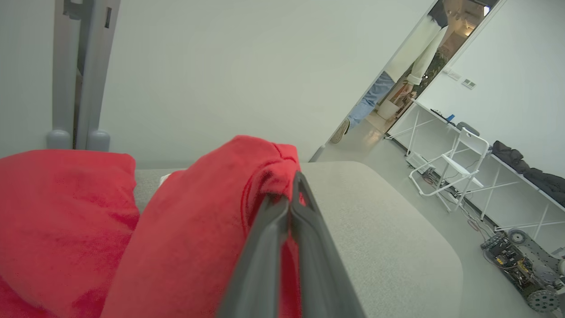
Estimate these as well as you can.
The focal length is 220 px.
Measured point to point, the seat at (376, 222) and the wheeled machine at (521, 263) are 2.31 m apart.
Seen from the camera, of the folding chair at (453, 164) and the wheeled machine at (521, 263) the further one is the folding chair.
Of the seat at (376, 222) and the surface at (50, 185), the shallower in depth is the surface at (50, 185).
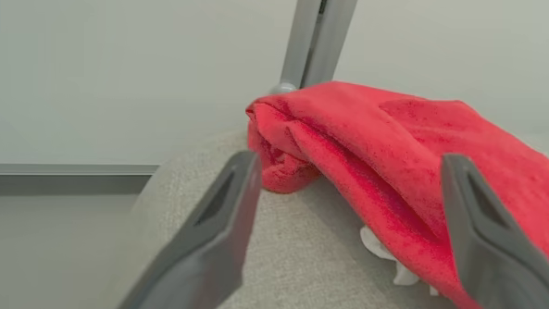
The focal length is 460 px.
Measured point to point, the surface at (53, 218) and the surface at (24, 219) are 0.04 m apart.
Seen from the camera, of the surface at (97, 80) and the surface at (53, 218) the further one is the surface at (53, 218).
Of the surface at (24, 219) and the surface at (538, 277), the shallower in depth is the surface at (538, 277).
